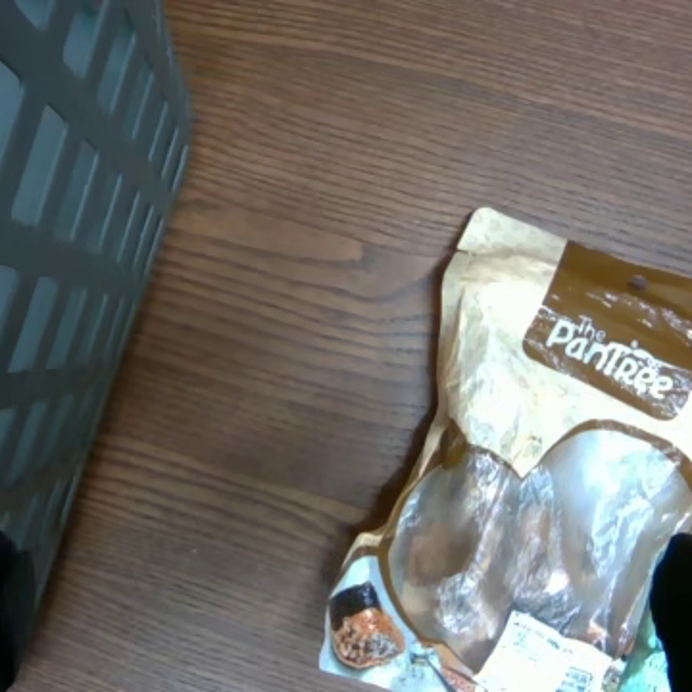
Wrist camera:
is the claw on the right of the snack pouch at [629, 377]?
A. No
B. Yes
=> A. No
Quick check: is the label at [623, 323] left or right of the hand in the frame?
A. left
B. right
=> B. right
